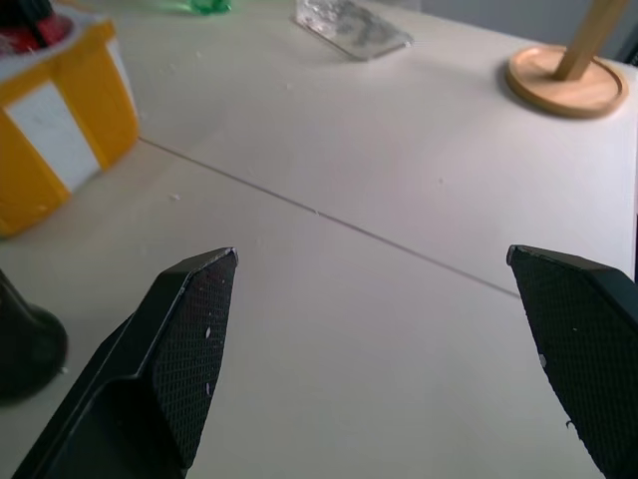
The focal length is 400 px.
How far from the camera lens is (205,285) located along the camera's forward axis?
0.261 ft

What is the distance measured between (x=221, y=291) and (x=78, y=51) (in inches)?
10.59

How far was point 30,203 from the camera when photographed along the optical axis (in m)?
0.278

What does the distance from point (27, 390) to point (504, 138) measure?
41.4 centimetres

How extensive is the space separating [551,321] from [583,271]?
0.015 meters

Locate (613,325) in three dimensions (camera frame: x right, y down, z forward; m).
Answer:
(0.049, 0.015, 0.064)

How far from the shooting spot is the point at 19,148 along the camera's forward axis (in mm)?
257

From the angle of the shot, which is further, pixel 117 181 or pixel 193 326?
pixel 117 181

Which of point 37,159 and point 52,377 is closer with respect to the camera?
point 52,377

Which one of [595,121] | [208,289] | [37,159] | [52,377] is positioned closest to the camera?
[208,289]

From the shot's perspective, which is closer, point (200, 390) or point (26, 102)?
point (200, 390)

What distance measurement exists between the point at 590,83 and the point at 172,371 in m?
0.528

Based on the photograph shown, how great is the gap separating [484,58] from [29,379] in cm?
52.3

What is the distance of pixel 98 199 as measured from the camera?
29.8 centimetres

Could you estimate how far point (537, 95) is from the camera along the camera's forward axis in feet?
1.350

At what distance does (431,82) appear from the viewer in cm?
42.9

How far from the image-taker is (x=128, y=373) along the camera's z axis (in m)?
0.055

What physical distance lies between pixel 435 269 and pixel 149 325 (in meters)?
0.240

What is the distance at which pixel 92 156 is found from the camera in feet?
1.024

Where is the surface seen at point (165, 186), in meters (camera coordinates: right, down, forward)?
(-0.117, -0.039, 0.309)

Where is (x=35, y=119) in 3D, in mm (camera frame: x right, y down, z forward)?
(-186, -78, 260)

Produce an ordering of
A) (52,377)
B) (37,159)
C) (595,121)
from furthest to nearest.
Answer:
(595,121) > (37,159) > (52,377)

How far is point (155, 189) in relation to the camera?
0.307 meters
